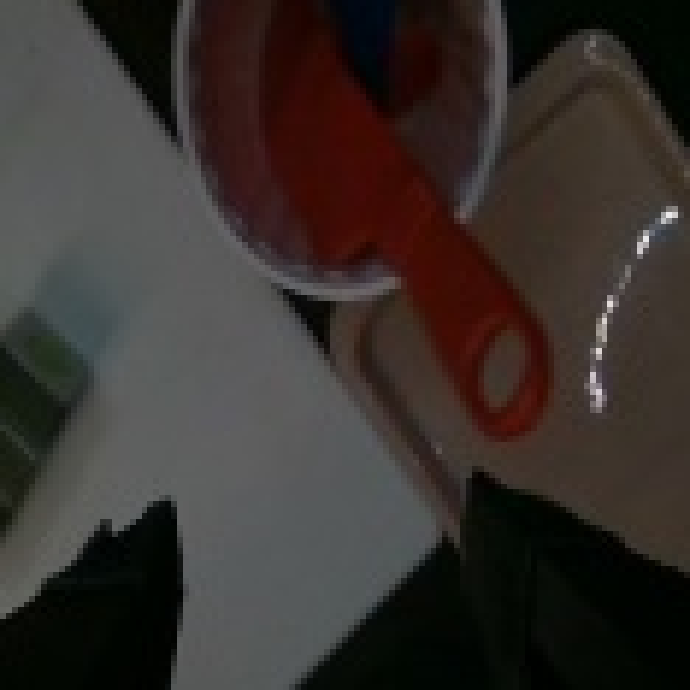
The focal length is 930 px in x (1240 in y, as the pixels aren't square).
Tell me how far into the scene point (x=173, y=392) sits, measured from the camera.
16.2 in from the camera.
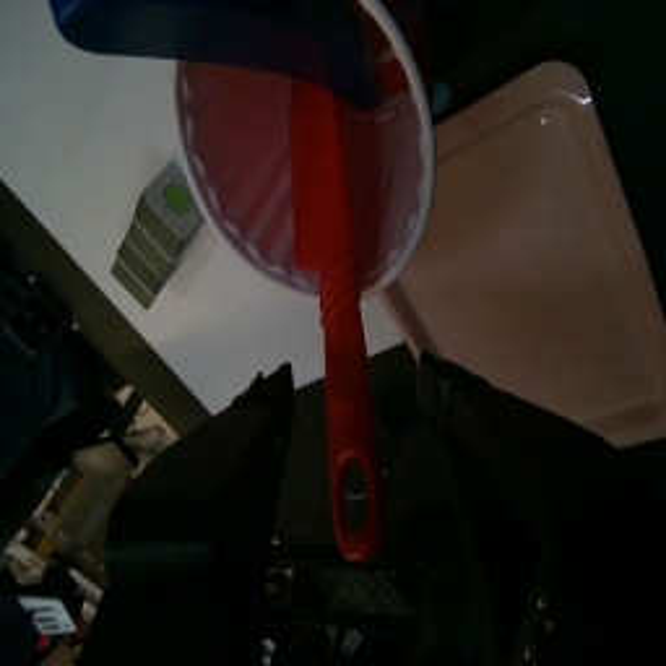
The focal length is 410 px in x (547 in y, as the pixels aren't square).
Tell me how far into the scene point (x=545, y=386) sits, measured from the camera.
11.8 in from the camera.
